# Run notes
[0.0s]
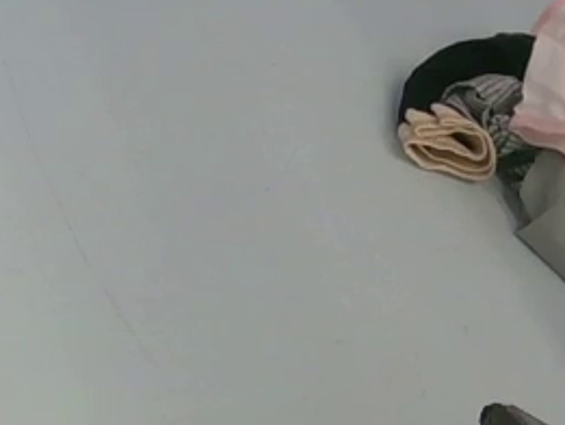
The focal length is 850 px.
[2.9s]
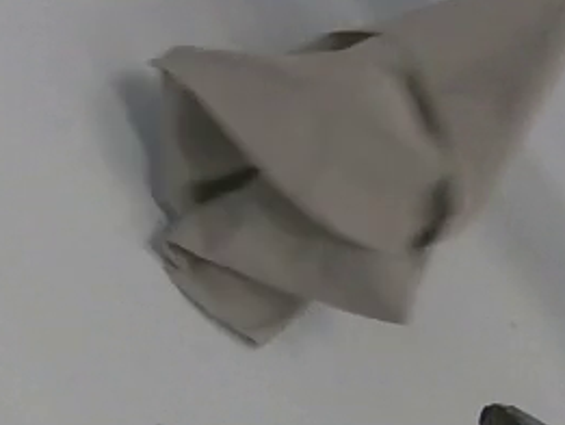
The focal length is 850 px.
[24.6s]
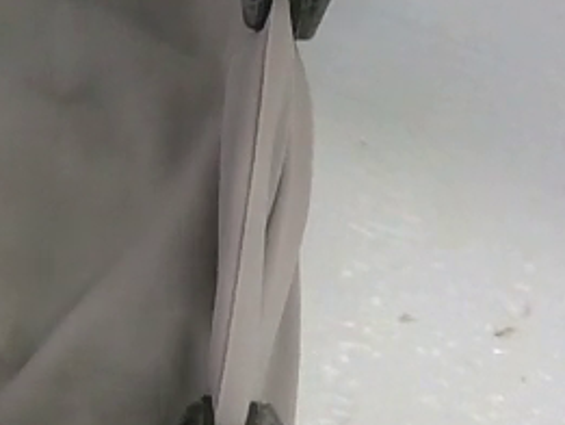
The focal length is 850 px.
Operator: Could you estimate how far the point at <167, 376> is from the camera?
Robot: Approximately 15.3 cm
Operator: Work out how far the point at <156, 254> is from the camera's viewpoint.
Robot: Approximately 15.9 cm
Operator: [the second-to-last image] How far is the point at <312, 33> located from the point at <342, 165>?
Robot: Approximately 14.8 cm
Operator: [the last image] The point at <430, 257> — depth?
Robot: Approximately 17.2 cm
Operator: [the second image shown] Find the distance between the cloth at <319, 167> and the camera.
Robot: Approximately 33.7 cm
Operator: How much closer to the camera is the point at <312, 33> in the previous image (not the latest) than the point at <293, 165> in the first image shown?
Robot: 17.9 cm
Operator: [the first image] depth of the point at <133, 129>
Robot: Approximately 60.1 cm
